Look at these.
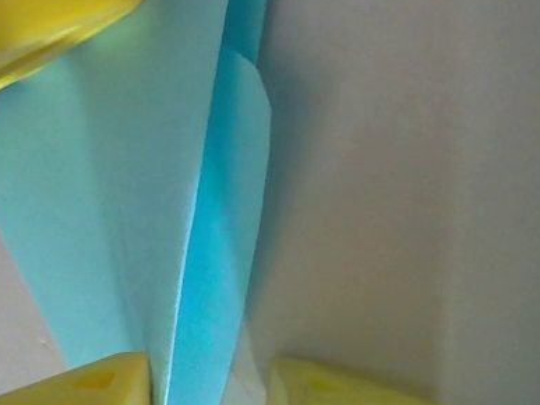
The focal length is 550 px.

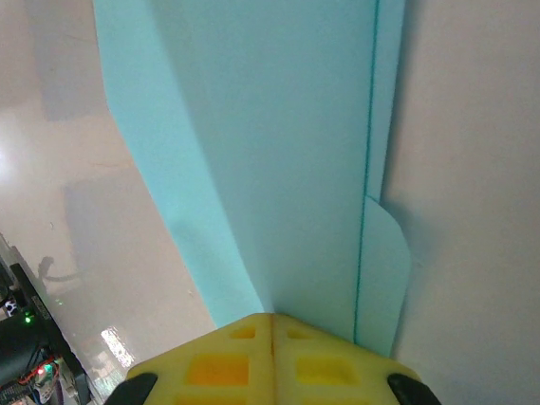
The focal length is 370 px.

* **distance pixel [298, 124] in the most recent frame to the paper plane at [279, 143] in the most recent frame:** 0.007 m
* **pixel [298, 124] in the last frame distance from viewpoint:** 0.070 m
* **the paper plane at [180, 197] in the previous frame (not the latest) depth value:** 0.087 m
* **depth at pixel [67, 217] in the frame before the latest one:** 0.104 m
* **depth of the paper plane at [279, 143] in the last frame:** 0.075 m
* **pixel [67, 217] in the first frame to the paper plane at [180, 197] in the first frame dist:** 0.031 m
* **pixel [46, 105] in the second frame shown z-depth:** 0.178 m
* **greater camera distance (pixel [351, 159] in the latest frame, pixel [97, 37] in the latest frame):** Pixel [97, 37] in the latest frame
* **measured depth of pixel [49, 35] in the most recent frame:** 0.146 m
